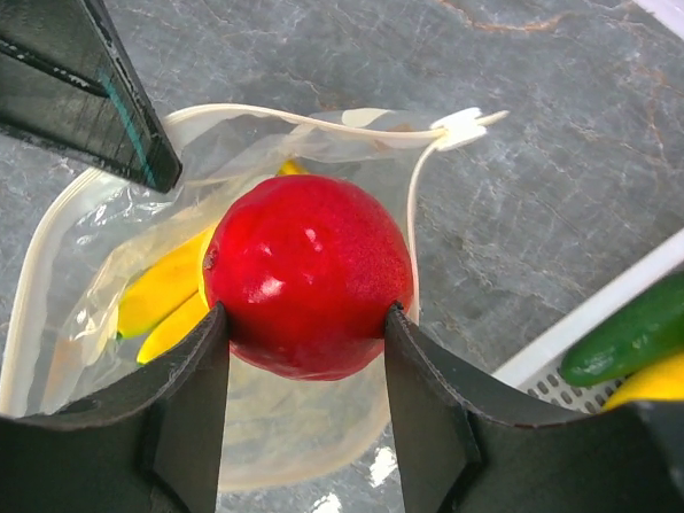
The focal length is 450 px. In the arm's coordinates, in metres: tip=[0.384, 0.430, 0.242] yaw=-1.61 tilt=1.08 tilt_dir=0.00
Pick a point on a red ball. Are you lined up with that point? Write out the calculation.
Red ball: at (309, 265)
Spot straight below the gripper: (310, 320)
Gap right in the picture ≈ 0.001 m
Gap up in the picture ≈ 0.015 m
Picture right, in the arm's axes = (cos(yaw), sin(yaw)) = (cos(-1.61), sin(-1.61)) = (-0.039, -0.999)
Picture up, in the arm's axes = (-sin(yaw), cos(yaw)) = (0.999, -0.039)
Move = gap right · picture right + gap up · picture up = 0.001 · (-0.039, -0.999) + 0.015 · (0.999, -0.039) = (0.015, -0.002) m
New position = tip + move = (0.384, 0.430) + (0.015, -0.002) = (0.399, 0.428) m
Length of the move = √(0.015² + (-0.002)²) = 0.015 m
Lined up (within 0.02 m)? 0.015 < 0.02, so yes
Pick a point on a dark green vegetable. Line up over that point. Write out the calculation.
Dark green vegetable: at (645, 332)
Spot straight below the gripper: (310, 320)
Gap right in the picture ≈ 0.219 m
Gap up in the picture ≈ 0.004 m
Picture right, in the arm's axes = (cos(yaw), sin(yaw)) = (cos(-1.61), sin(-1.61)) = (-0.039, -0.999)
Picture up, in the arm's axes = (-sin(yaw), cos(yaw)) = (0.999, -0.039)
Move = gap right · picture right + gap up · picture up = 0.219 · (-0.039, -0.999) + 0.004 · (0.999, -0.039) = (-0.005, -0.219) m
New position = tip + move = (0.384, 0.430) + (-0.005, -0.219) = (0.379, 0.211) m
Length of the move = √((-0.005)² + (-0.219)²) = 0.219 m
Lined up before the move (within 0.02 m)? 0.219 ≥ 0.02, so no
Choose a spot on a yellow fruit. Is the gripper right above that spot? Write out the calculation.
Yellow fruit: at (660, 382)
Spot straight below the gripper: (310, 320)
Gap right in the picture ≈ 0.227 m
Gap up in the picture ≈ -0.031 m
Picture right, in the arm's axes = (cos(yaw), sin(yaw)) = (cos(-1.61), sin(-1.61)) = (-0.039, -0.999)
Picture up, in the arm's axes = (-sin(yaw), cos(yaw)) = (0.999, -0.039)
Move = gap right · picture right + gap up · picture up = 0.227 · (-0.039, -0.999) + (-0.031) · (0.999, -0.039) = (-0.040, -0.226) m
New position = tip + move = (0.384, 0.430) + (-0.040, -0.226) = (0.344, 0.204) m
Length of the move = √((-0.040)² + (-0.226)²) = 0.230 m
Lined up (within 0.02 m)? 0.230 ≥ 0.02, so no
